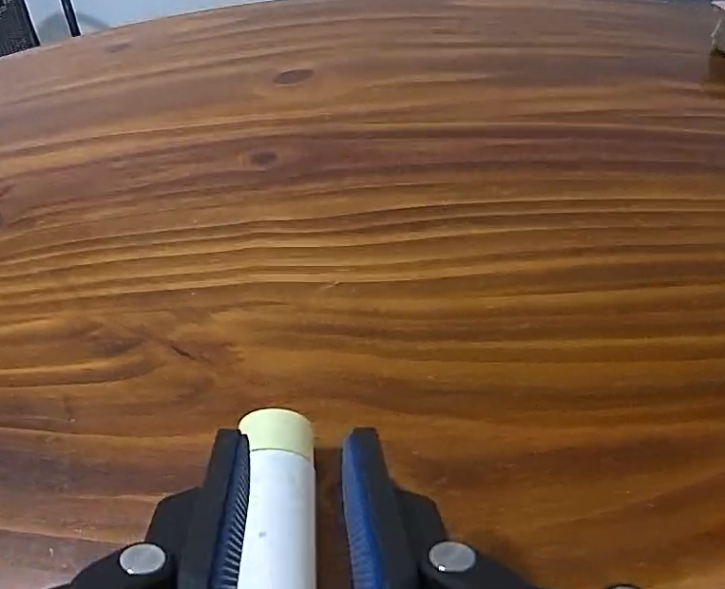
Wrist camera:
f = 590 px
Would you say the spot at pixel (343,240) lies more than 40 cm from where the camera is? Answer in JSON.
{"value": false}
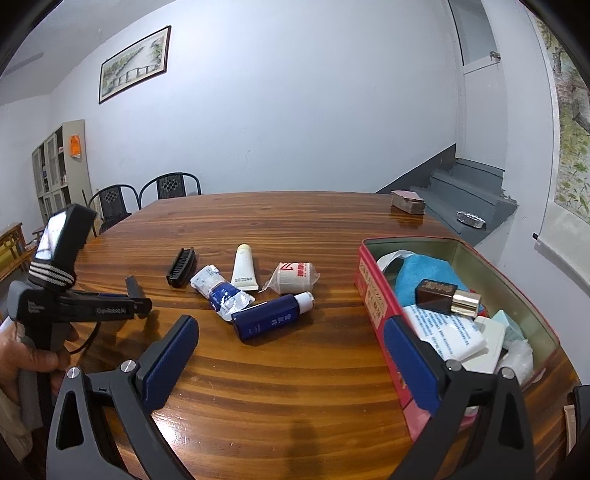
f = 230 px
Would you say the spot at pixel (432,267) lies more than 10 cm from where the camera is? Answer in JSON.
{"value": true}
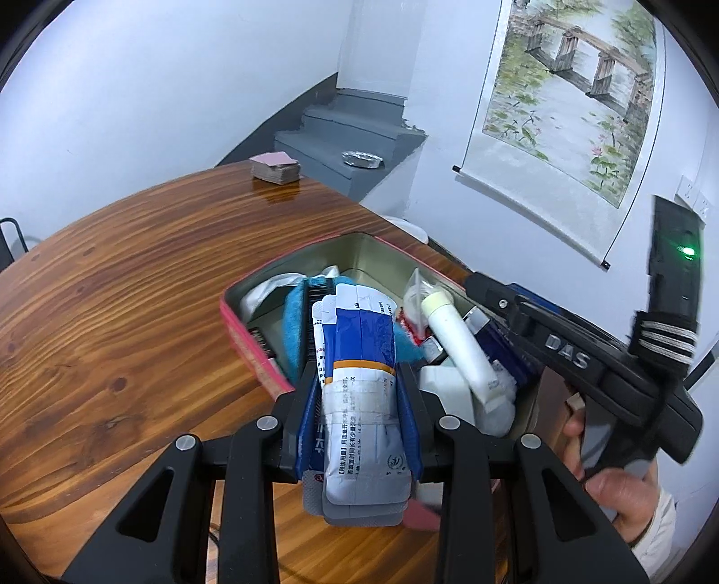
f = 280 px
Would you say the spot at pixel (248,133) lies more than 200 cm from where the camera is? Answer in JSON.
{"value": false}
